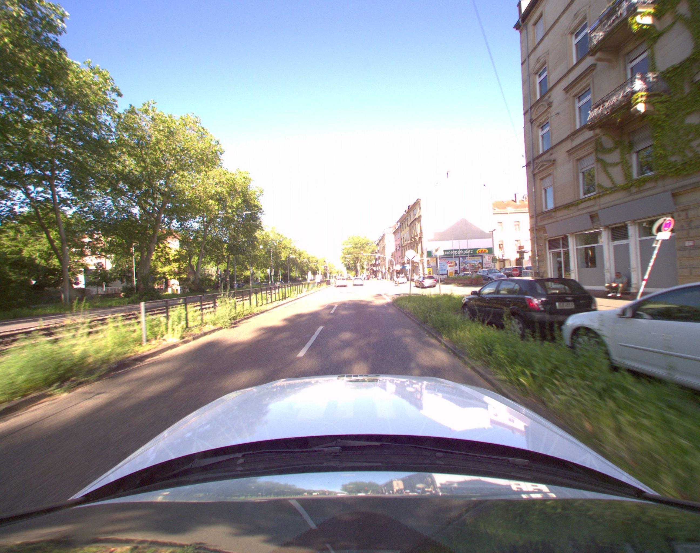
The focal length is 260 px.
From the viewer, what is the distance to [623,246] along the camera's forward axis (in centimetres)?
1187

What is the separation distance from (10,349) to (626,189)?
1864cm

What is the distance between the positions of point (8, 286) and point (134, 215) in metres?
11.5

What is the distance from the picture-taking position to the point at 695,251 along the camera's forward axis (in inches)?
361

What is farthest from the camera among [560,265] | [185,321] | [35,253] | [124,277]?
[124,277]

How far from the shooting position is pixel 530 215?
1750 centimetres

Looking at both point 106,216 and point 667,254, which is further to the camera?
point 106,216

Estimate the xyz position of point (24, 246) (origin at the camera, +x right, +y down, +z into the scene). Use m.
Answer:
(-45.85, -3.83, 36.34)

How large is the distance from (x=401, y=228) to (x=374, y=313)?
5358 centimetres

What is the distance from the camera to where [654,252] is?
10.7m

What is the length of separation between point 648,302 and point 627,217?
11.5 meters

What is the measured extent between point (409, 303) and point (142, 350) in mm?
8298

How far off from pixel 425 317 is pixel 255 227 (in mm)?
41395

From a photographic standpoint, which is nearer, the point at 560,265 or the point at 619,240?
the point at 619,240

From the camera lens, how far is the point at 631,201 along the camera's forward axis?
11.0 meters

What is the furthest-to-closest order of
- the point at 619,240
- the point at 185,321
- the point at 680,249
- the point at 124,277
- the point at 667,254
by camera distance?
the point at 124,277 → the point at 619,240 → the point at 667,254 → the point at 680,249 → the point at 185,321

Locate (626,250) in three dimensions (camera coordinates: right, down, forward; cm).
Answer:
(1221, -107, 1176)

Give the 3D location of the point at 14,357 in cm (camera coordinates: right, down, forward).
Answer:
(-457, 110, 352)

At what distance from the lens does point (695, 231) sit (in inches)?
360

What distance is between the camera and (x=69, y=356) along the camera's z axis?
372 cm

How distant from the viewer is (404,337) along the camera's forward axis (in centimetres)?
649

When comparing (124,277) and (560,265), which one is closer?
(560,265)

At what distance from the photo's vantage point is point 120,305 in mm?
22366
